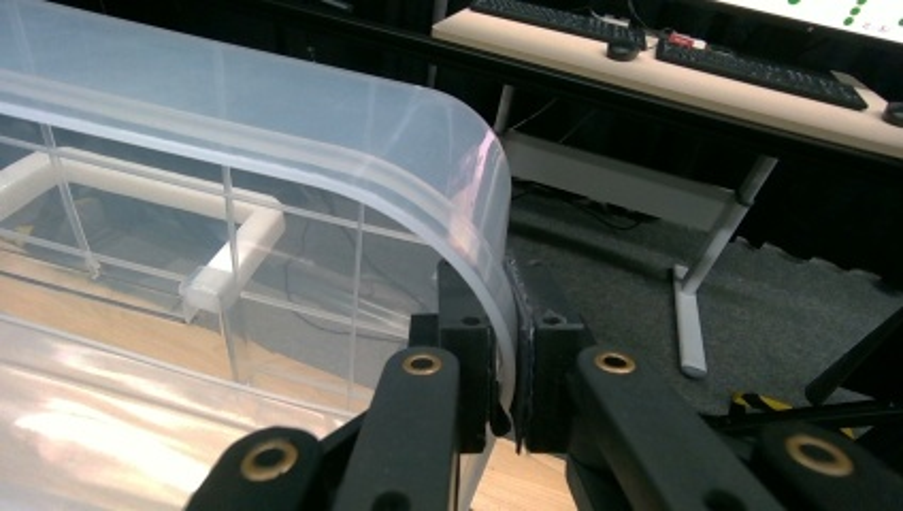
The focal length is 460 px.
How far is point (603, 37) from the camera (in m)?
1.078
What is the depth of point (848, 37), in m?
1.088
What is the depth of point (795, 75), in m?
1.075
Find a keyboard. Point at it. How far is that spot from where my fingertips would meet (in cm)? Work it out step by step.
Where the fingertips would meet: pixel (487, 282), depth: about 11.2 cm
Keyboard: pixel (816, 86), depth: about 102.6 cm
Ahead = object depth - fingertip depth = 102.6 - 11.2 = 91.4 cm
Right of the fingertips: about 80.9 cm
Down from the fingertips: about -38.5 cm
Total distance = sqrt(ahead^2 + right^2 + down^2) = sqrt(91.4^2 + 80.9^2 + (-38.5)^2) = 128.0 cm
